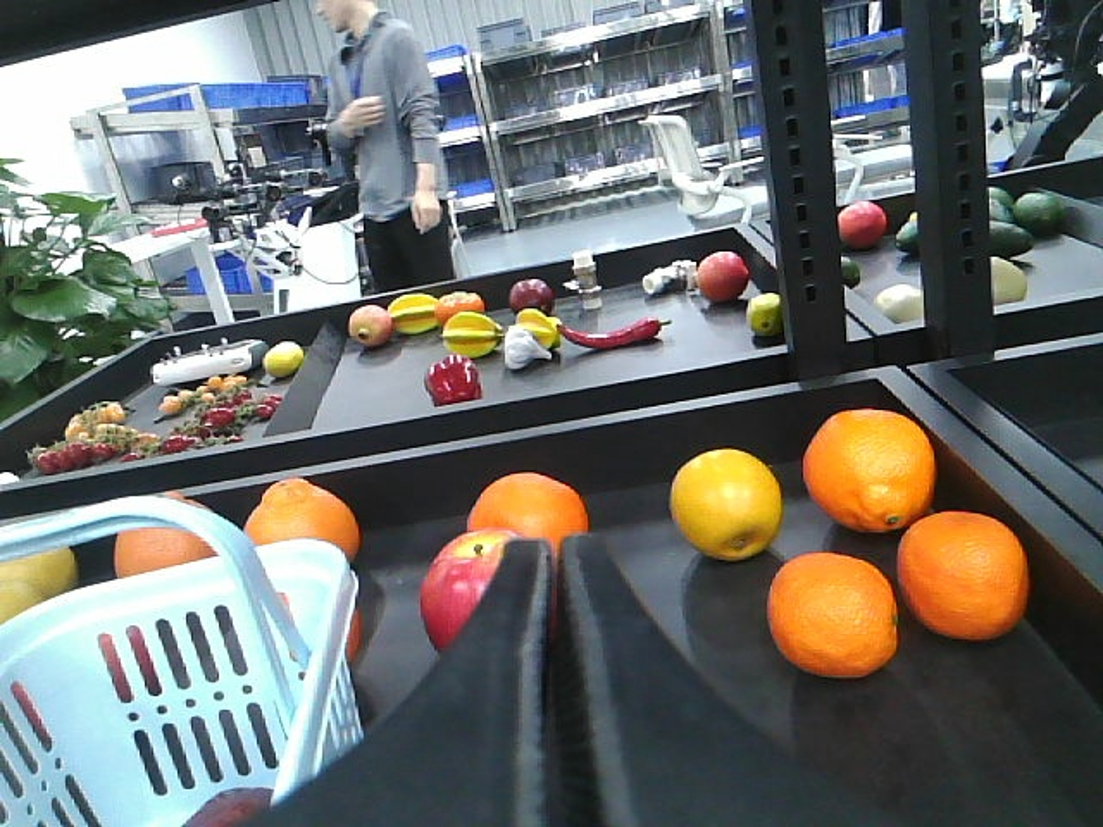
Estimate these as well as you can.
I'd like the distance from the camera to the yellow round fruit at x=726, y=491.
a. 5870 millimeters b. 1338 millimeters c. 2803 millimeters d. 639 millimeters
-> d. 639 millimeters
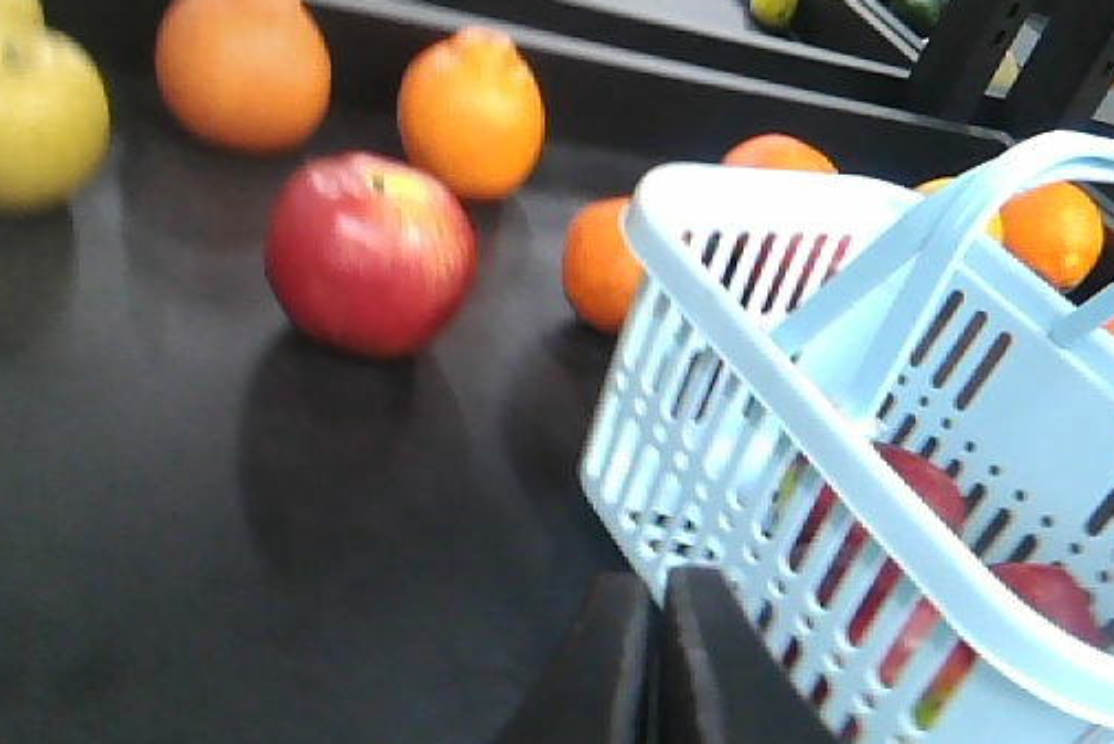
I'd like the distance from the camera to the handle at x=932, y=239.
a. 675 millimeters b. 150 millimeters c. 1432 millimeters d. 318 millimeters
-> d. 318 millimeters
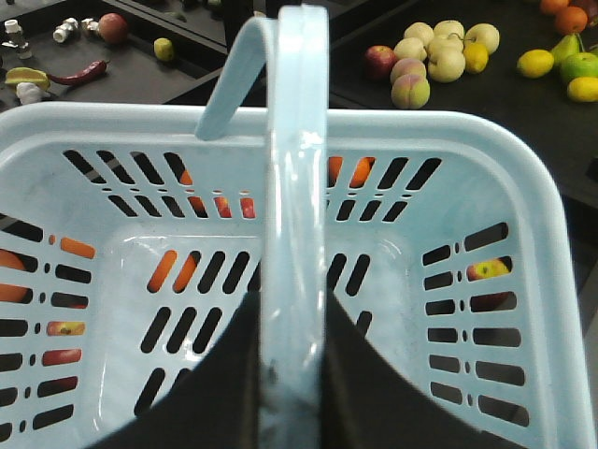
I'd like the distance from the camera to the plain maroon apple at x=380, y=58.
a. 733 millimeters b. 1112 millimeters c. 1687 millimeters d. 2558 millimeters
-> b. 1112 millimeters
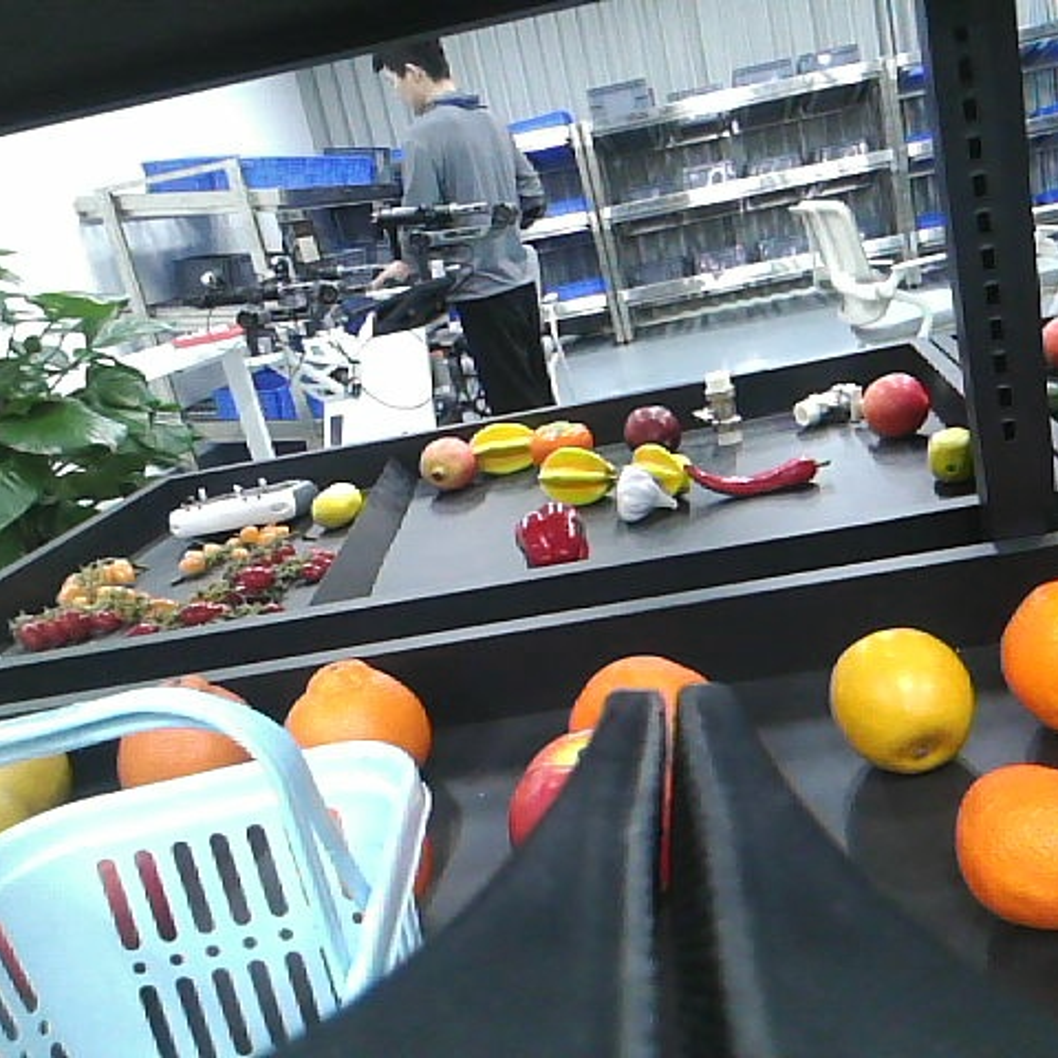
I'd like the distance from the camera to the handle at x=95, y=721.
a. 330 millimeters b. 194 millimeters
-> a. 330 millimeters
